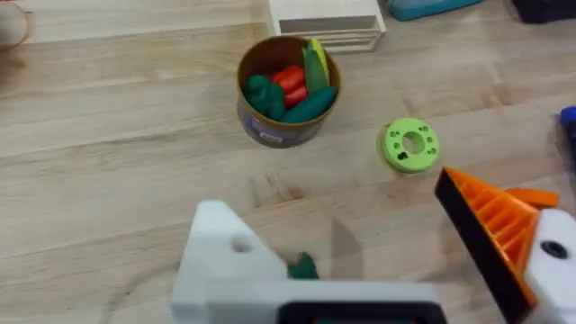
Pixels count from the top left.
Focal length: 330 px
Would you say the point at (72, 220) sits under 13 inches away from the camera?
No
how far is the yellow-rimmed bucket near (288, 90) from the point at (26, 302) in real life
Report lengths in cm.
42.2 centimetres
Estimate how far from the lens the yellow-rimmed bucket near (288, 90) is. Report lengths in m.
0.468 metres
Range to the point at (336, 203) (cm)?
48.2 centimetres
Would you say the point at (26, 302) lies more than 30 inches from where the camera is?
No
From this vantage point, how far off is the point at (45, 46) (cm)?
50.5 centimetres
